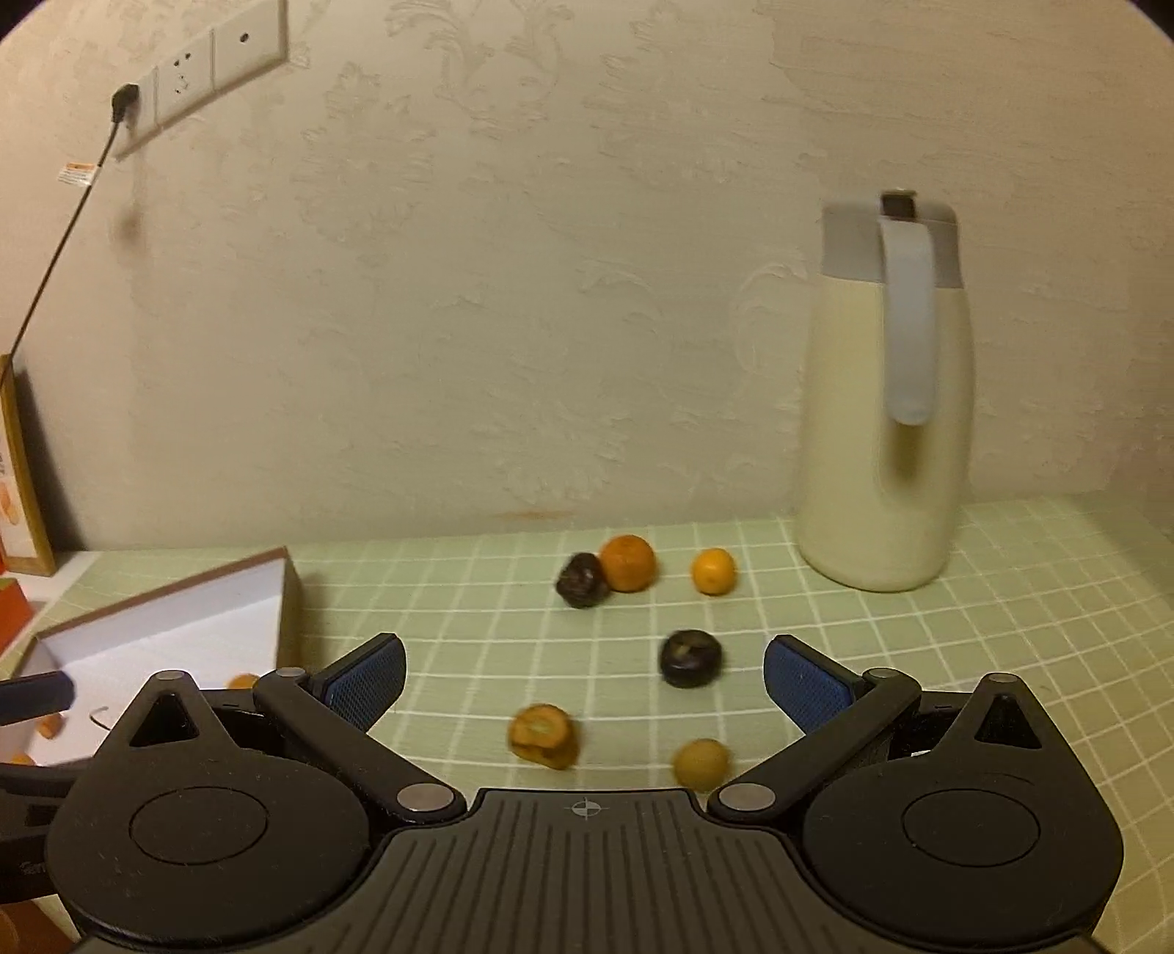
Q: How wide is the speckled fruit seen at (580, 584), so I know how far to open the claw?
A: 3.7 centimeters
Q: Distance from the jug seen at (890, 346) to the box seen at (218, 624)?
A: 55.3 centimeters
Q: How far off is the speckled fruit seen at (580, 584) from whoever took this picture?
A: 38.7 centimeters
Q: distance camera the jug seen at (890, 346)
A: 24.8 centimeters
